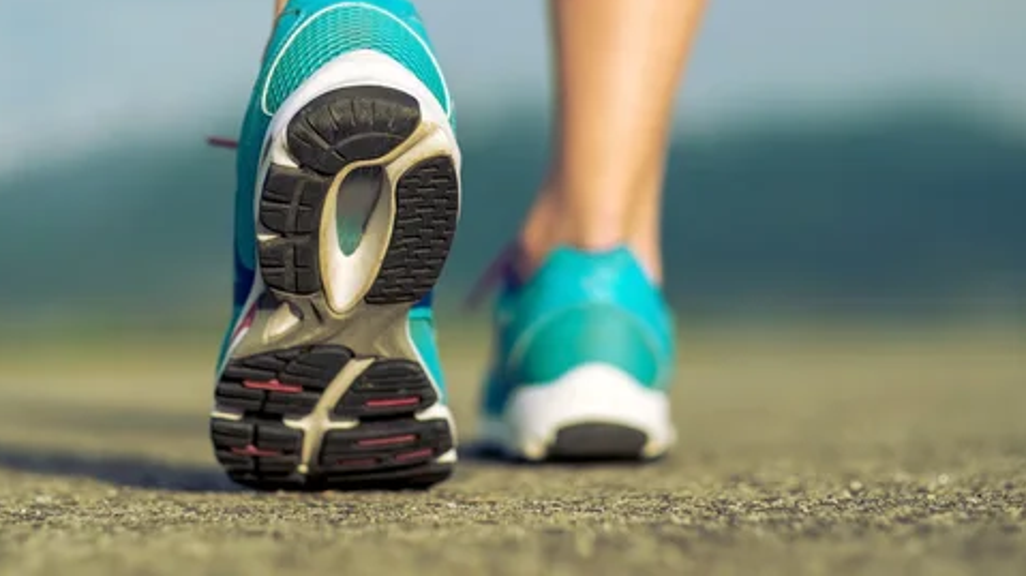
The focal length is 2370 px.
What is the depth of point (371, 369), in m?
0.998
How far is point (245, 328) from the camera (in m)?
0.991
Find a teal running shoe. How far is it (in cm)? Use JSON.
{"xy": [339, 251], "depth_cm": 97.0}
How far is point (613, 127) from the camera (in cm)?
124.4
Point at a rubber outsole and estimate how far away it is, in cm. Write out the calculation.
Location: (335, 377)
Opposite edges: (322, 484), (369, 86)
Apparent span = √((369 − 322)² + (484 − 86)²) = 401 px
Real span ≈ 16.8 cm
Depth = focal length × real span / apparent span = 2370 × 16.8 / 401 = 99.3 cm
